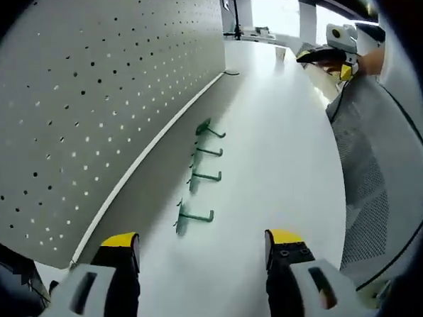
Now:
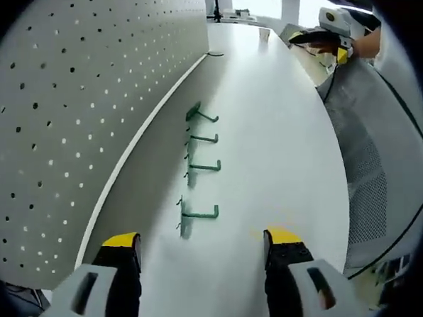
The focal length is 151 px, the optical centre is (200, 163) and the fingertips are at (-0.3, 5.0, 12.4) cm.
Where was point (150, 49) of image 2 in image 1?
[168, 67]
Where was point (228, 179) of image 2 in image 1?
[229, 187]
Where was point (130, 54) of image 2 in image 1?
[150, 71]
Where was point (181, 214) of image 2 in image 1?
[179, 214]
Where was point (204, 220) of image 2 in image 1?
[199, 222]
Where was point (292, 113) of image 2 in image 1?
[297, 131]
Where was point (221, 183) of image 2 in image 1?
[221, 191]
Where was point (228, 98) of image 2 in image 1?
[238, 115]
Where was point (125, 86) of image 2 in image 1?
[142, 99]
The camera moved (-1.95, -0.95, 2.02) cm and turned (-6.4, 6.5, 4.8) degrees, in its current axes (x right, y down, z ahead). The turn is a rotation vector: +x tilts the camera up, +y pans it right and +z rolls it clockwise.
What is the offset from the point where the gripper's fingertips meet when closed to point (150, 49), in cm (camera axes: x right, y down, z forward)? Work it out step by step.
Same point in image 1: (168, 67)
Lens distortion: too large to triangulate
Depth by eye ≈ 18.2 cm
Right of the camera ≈ -8.1 cm
Down from the camera ≈ -18.5 cm
Offset = (right, down, depth) - fingertips = (-8.1, -18.5, 18.2) - (-0.3, 5.0, 12.4) = (-7.8, -23.5, 5.8) cm
If I closed now, would that point be between the fingertips? no
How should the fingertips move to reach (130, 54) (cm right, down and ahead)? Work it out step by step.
Same point in image 1: (150, 71)
Lens distortion: too large to triangulate
Depth by eye ≈ 15.0 cm
Right of the camera ≈ -9.7 cm
Down from the camera ≈ -15.0 cm
Offset = (right, down, depth) - fingertips = (-9.7, -15.0, 15.0) - (-0.3, 5.0, 12.4) = (-9.4, -20.0, 2.6) cm
If I closed now, would that point be between the fingertips? no
